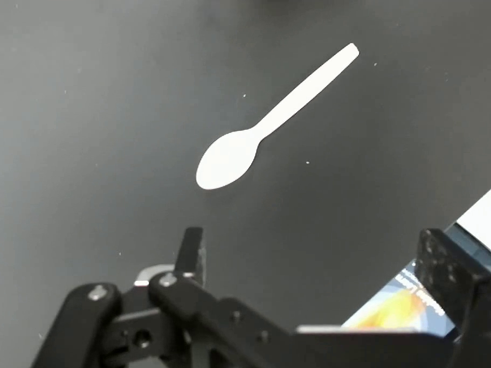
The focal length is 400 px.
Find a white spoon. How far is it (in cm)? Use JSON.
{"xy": [230, 152], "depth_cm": 30.0}
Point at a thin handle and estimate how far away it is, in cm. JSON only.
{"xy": [322, 77], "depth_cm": 28.4}
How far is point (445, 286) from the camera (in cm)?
14.0
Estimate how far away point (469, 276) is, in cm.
12.6
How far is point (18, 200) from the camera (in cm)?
30.8
